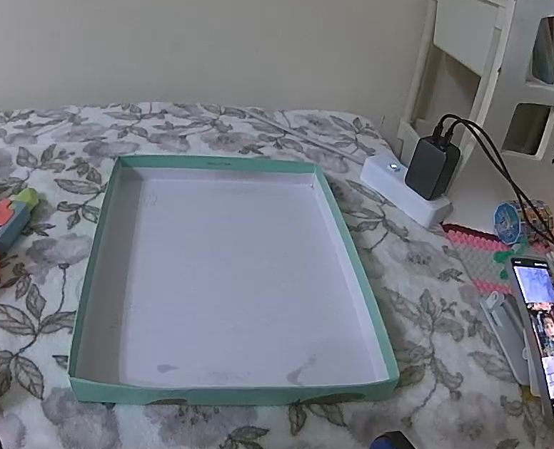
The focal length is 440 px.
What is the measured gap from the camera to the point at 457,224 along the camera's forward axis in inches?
21.23

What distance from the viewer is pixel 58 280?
13.74 inches

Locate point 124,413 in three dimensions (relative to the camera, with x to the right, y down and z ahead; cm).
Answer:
(-10.1, 12.7, 26.4)

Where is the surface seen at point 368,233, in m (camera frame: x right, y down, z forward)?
(0.101, 0.007, 0.478)

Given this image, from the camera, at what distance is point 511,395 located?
1.106 ft

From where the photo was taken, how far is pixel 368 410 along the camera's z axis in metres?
0.30

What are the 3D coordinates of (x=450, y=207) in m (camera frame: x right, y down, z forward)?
(0.219, -0.028, 0.526)

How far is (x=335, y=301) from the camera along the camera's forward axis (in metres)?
0.38

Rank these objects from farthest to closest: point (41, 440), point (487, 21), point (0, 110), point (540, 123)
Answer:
point (540, 123), point (0, 110), point (487, 21), point (41, 440)

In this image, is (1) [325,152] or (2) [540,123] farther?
(2) [540,123]

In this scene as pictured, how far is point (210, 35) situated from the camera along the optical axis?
646mm

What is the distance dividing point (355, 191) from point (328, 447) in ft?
1.11

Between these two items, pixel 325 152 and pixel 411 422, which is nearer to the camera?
pixel 411 422

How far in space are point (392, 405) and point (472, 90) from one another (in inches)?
26.63

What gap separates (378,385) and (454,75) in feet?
2.15

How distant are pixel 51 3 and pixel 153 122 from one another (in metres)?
0.26

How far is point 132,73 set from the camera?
2.150ft

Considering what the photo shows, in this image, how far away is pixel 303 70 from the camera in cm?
70.2

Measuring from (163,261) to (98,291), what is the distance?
0.217 feet

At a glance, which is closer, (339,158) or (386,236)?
(386,236)

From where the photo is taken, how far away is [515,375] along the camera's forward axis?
13.78 inches

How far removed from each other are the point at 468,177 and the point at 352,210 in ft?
0.53

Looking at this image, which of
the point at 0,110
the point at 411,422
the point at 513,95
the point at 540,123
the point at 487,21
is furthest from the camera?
the point at 540,123
